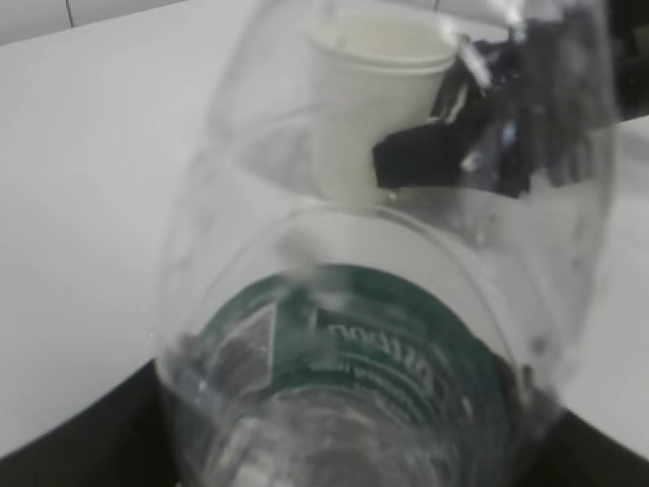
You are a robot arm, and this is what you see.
Prompt: Find the distance between the spot at (38, 67) and the camera.
Response: 36.3 cm.

Prompt: what is distance of the spot at (5, 328) to the camera
Response: 17.9 cm.

Prompt: What's the range from the camera to the spot at (539, 230)?
Response: 26.9 cm.

Prompt: The spot at (230, 55) or the spot at (27, 274): which one is nearer the camera?
Response: The spot at (27, 274).

